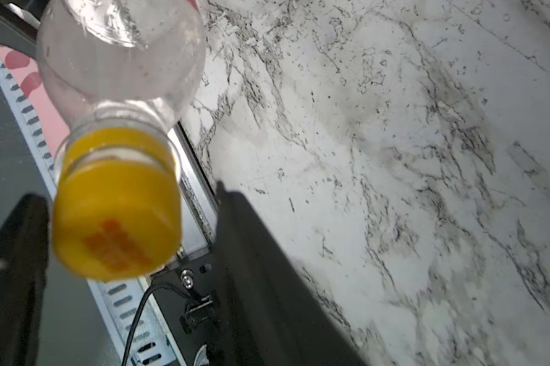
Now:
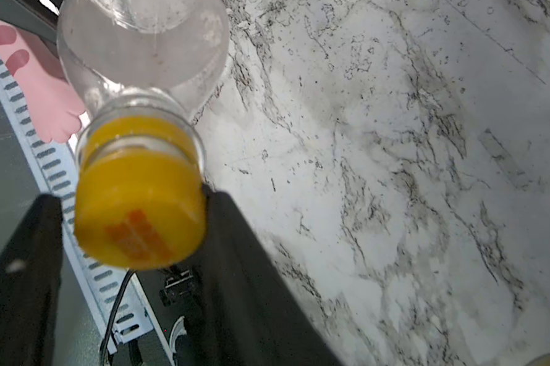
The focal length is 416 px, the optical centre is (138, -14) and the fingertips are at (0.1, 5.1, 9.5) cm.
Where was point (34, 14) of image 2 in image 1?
[20, 34]
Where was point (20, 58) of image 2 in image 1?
[33, 81]
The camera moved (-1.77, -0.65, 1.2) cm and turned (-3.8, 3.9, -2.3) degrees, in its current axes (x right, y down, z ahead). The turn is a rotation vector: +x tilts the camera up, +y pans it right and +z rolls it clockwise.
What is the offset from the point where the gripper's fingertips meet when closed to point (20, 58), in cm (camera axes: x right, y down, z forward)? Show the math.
Same point in image 1: (33, 81)
Lens distortion: small
With the camera's turn undone = (33, 81) rotated by (3.8, -3.9, 2.3) degrees = (1, 49)
Parallax in x = 1 - 20 = -19 px
Pixels from centre = 1 - 138 = -137 px
Depth = (focal length * move right - pixels from centre * move ahead) / parallax = (416 * (-1.77) - (-137) * 1.2) / (-19) = (-736.32 - (-164.4)) / (-19) = -571.92 / (-19) = 30.1 cm
Right of the camera ≈ -8.5 cm
Down from the camera ≈ 4.9 cm
From the fingertips = (right, down, depth) - fingertips = (-8.5, 4.9, 30.1) - (0.1, 5.1, 9.5) = (-8.6, -0.2, 20.6) cm
Between the fingers? no
